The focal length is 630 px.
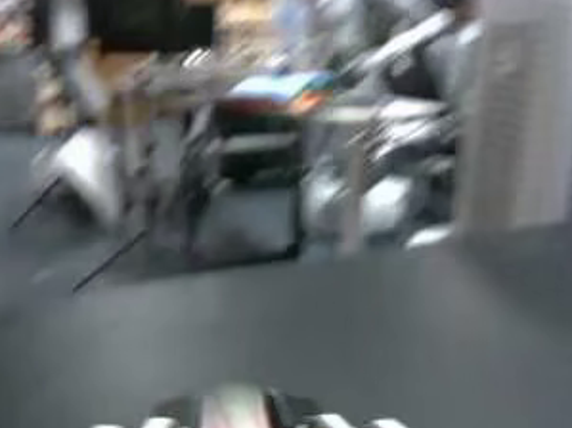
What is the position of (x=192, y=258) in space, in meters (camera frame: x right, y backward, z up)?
(-0.374, -2.459, -0.178)

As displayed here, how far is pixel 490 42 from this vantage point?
5.195ft

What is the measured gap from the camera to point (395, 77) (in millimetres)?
2900

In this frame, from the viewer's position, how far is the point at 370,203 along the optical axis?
3.101m

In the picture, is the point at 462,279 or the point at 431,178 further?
the point at 431,178

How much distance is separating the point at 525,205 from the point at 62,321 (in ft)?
3.946

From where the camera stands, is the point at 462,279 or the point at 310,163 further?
the point at 310,163

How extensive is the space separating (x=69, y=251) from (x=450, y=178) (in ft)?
6.461

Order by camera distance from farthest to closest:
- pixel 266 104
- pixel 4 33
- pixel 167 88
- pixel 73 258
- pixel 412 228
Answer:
pixel 4 33 > pixel 412 228 > pixel 73 258 > pixel 167 88 > pixel 266 104

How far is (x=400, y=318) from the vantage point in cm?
59.7

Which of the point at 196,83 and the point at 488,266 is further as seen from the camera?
the point at 196,83

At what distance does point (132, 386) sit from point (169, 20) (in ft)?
6.294

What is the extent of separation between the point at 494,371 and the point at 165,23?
1.938 m

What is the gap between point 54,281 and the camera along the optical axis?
256.2cm

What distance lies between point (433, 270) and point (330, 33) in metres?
2.430

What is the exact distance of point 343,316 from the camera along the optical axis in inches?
23.47

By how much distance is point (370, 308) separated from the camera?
612 mm

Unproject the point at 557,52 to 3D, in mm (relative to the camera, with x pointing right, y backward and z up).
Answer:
(533, -1342, 317)

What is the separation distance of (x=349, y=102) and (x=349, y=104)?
3.2 centimetres

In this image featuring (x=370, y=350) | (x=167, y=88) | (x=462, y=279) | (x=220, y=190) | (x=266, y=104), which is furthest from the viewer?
(x=220, y=190)

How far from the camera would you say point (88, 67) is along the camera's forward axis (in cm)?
370.4

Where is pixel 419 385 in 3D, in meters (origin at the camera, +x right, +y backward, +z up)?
(0.101, -0.488, -0.131)

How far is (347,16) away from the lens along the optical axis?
2905 millimetres
